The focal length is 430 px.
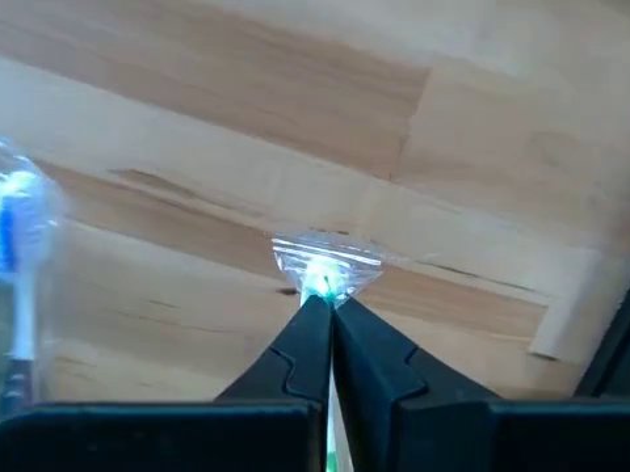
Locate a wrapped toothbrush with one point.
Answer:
[323, 268]

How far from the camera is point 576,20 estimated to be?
0.14 metres

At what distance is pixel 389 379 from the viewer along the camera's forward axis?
0.06 m

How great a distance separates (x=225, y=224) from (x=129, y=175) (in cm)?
3.5

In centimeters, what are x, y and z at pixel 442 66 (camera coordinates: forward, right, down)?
(14.1, 4.2, -5.5)

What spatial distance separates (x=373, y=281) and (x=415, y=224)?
2.5 cm

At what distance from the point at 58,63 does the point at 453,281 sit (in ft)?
0.50

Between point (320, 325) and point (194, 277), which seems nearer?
point (320, 325)

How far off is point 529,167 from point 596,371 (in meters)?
0.09

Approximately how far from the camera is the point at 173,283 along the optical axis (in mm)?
148

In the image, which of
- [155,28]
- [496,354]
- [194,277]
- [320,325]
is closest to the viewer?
[320,325]

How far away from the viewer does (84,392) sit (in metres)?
0.15

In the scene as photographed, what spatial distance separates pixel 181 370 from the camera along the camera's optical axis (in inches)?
6.16

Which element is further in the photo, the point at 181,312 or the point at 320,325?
the point at 181,312

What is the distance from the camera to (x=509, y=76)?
144mm

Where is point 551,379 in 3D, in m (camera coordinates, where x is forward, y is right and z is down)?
(0.177, 0.096, 0.058)

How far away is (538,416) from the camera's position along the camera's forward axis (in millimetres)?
36

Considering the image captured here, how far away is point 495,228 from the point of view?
15.7cm
